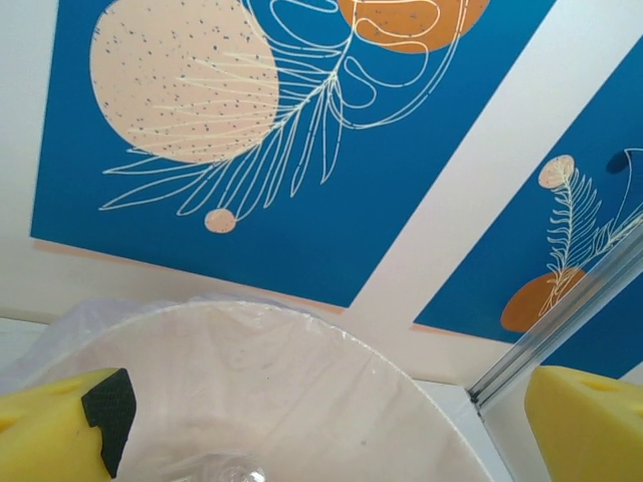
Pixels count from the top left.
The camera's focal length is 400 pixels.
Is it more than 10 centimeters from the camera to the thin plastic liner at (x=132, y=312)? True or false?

true

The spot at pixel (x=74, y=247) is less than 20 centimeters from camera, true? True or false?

false

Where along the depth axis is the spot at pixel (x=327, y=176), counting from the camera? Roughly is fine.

46 centimeters

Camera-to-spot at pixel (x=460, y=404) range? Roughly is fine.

74 centimeters

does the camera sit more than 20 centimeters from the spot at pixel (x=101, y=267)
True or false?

true

